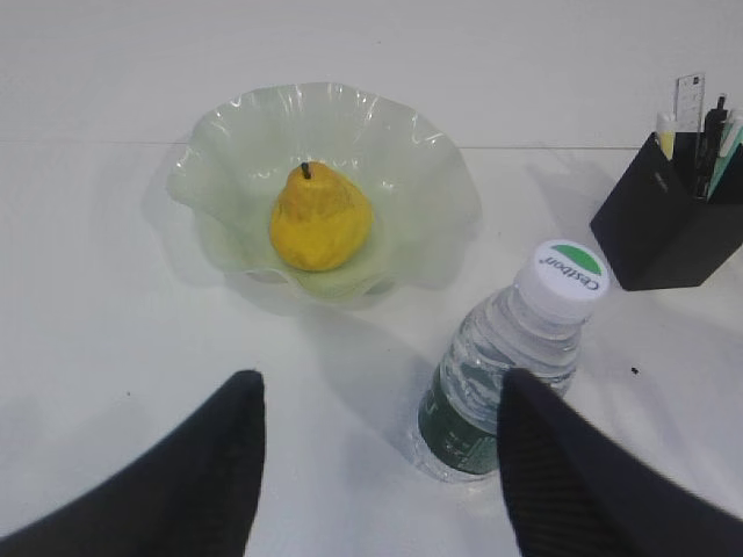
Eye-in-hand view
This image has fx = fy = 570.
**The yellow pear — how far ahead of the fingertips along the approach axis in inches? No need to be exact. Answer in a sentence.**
In the gripper's forward direction, the gap from the tips to the yellow pear measures 10 in.

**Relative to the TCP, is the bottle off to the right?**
Yep.

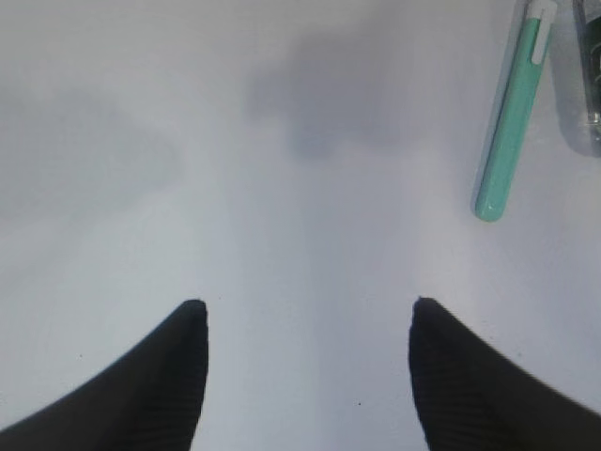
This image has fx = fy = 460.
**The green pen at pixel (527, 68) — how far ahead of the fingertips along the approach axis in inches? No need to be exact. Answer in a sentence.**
In the gripper's forward direction, the gap from the tips to the green pen measures 7 in.

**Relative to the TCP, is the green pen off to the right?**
Yep.

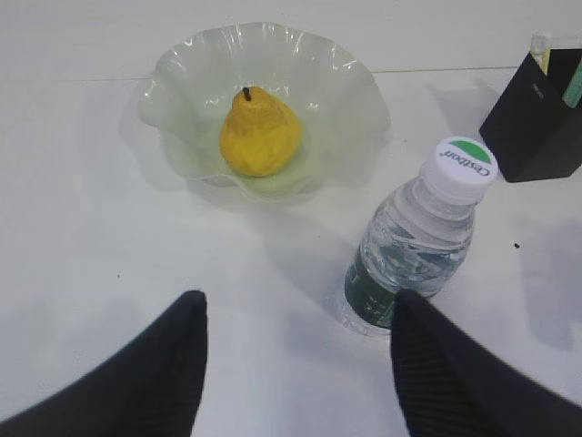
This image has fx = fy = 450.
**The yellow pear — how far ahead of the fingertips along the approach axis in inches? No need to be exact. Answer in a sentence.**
In the gripper's forward direction, the gap from the tips to the yellow pear measures 10 in.

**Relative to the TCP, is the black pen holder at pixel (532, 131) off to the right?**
Yep.

